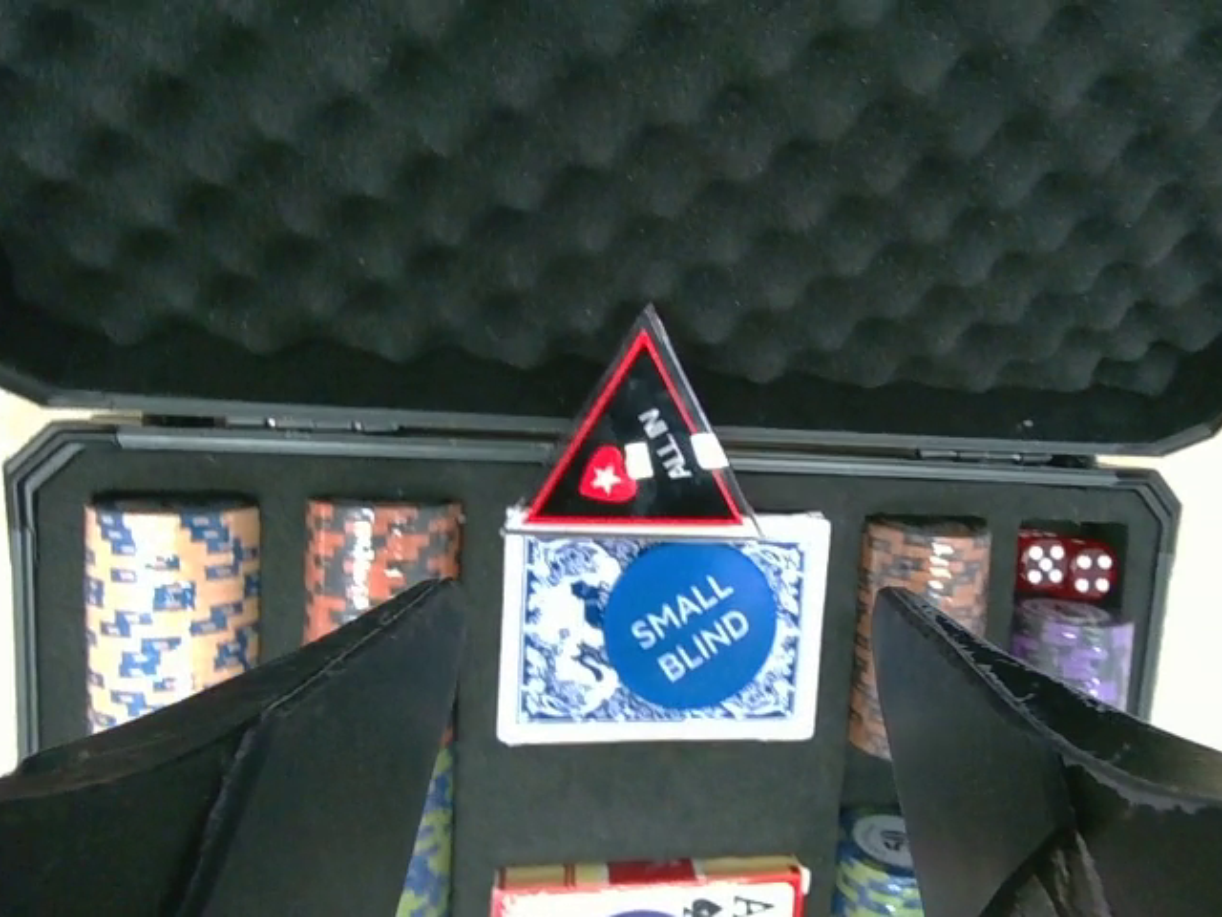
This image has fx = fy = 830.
Prompt: Teleop here, how wide is the red die @ 1064,564 so I can set the jaws, in m? Format: JSON
Response: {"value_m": 0.020}

Prompt: Given the red die @ 1064,564 and the lid @ 991,224, return the one closer to the camera. Format: JSON
Response: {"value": "lid"}

Prompt: Find the real distance, not the image one, between the red die @ 1064,564 and the lid @ 991,224. (in m) Format: JSON
Response: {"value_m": 0.118}

